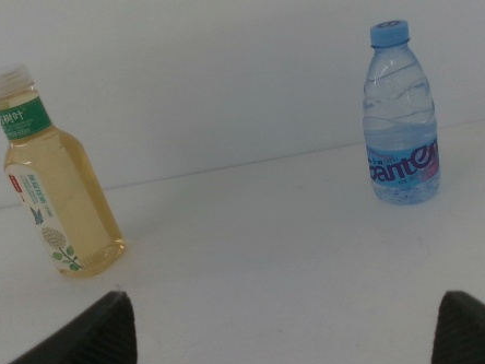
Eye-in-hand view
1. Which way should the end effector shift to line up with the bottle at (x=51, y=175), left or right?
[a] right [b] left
[b] left
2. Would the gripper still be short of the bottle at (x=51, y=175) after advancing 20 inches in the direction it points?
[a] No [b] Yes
[a] No
